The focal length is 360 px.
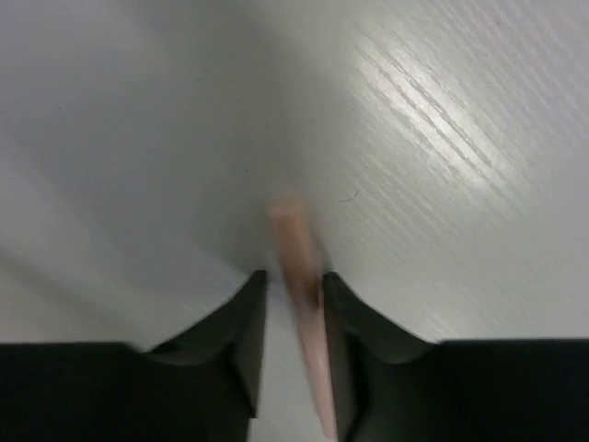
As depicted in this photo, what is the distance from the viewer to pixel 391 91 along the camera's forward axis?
114 mm

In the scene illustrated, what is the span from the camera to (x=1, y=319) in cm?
16.5

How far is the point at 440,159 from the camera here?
0.405ft

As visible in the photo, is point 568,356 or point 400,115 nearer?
point 568,356

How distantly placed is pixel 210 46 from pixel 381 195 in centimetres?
7.4

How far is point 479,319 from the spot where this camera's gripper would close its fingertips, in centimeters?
8.2

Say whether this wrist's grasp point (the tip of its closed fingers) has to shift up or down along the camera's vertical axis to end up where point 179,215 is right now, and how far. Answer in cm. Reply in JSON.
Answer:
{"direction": "up", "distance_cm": 2.5}

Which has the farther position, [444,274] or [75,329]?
[75,329]

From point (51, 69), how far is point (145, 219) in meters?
0.06

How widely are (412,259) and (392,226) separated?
1.7 centimetres

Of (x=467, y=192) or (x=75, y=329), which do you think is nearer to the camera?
(x=467, y=192)

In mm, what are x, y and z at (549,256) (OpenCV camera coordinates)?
(97, 12, 139)

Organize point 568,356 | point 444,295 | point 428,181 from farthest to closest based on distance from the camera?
point 444,295 > point 428,181 > point 568,356

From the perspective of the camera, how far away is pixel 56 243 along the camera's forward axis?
145 millimetres

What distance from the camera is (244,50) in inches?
4.32

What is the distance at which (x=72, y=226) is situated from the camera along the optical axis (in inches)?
5.55

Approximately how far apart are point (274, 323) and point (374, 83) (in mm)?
104

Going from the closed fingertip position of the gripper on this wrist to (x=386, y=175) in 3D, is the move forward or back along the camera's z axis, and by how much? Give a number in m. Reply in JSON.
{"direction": "back", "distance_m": 0.022}

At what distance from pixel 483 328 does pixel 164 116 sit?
0.506 feet

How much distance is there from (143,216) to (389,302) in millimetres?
105

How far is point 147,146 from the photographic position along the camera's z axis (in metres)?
0.12

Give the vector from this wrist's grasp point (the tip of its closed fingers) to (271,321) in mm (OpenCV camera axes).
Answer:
(-10, 20, 9)

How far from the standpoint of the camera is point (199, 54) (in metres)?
0.11

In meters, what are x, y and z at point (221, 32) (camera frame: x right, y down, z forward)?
(-0.024, -0.058, 0.108)

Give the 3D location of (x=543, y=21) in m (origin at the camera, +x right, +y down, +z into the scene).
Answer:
(0.070, -0.059, 0.103)

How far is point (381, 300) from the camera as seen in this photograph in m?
0.15

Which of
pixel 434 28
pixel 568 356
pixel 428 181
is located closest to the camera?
pixel 568 356
